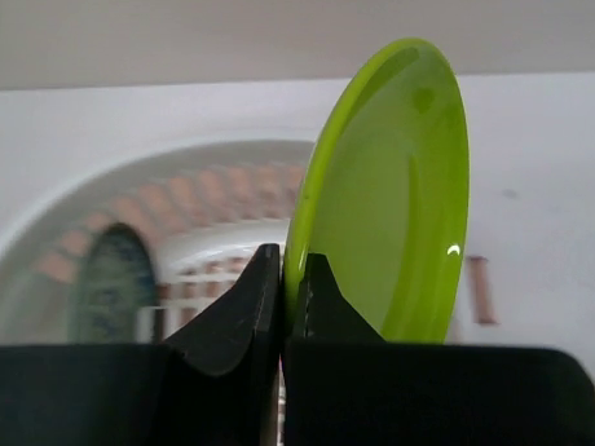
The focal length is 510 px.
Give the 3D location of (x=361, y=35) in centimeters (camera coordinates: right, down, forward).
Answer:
(6.2, -18.2, 48.5)

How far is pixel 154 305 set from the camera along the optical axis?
444 millimetres

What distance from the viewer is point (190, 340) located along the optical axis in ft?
0.270

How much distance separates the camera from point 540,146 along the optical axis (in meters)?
0.520

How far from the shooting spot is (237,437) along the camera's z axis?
0.061 meters

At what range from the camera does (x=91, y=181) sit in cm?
34.3

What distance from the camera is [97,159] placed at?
53.1 cm

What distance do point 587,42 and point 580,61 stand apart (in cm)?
3.3

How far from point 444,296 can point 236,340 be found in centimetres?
16.8

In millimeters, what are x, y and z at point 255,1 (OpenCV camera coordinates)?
(-37, -194, 439)

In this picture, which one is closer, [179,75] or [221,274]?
[221,274]

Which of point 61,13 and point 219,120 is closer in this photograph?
point 61,13

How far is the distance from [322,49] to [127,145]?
0.226m

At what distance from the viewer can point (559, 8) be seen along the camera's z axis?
0.449m

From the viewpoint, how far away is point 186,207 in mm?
420

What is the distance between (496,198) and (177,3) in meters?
0.353

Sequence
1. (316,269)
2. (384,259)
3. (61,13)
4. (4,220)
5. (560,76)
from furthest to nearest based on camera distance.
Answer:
(560,76) → (4,220) → (61,13) → (384,259) → (316,269)

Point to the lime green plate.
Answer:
(395, 199)
